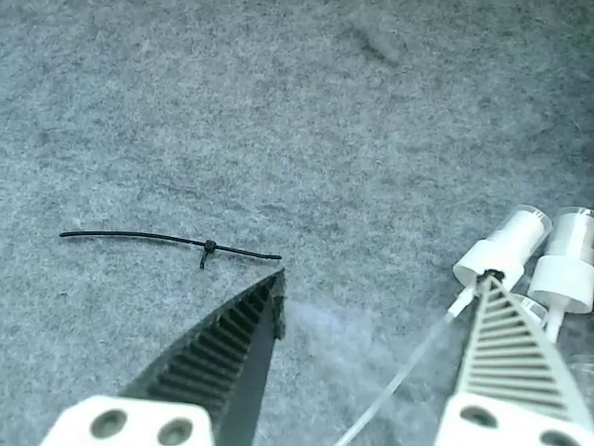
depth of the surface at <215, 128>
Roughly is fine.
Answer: about 220 mm
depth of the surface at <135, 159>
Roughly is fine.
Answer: about 218 mm
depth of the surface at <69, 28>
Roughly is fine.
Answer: about 247 mm
